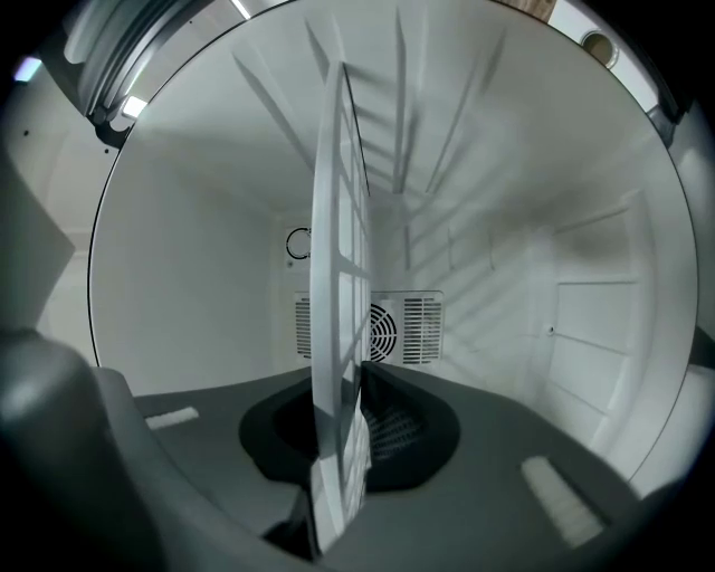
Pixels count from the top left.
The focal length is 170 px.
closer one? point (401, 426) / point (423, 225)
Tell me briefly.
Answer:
Point (401, 426) is in front.
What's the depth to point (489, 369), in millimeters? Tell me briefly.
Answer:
Approximately 187 millimetres.
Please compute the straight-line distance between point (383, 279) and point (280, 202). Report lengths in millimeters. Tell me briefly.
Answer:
167 millimetres
